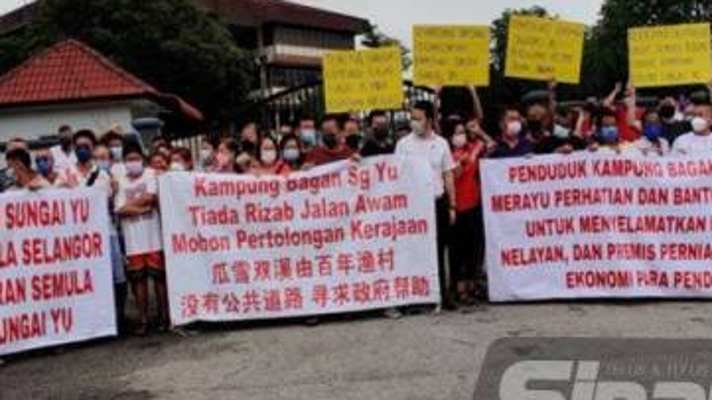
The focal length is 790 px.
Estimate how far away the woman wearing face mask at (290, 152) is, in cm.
783.6
